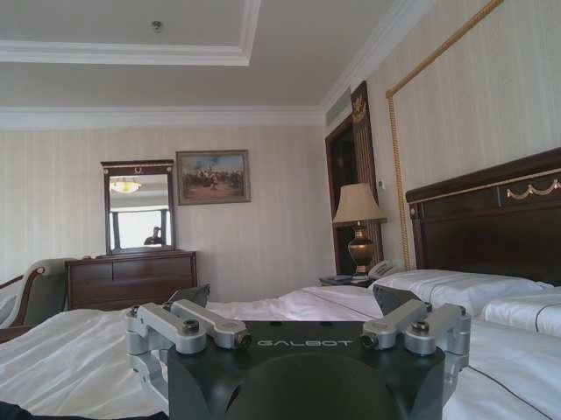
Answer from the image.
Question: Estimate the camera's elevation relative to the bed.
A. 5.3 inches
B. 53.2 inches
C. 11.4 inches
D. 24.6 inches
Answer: C. 11.4 inches

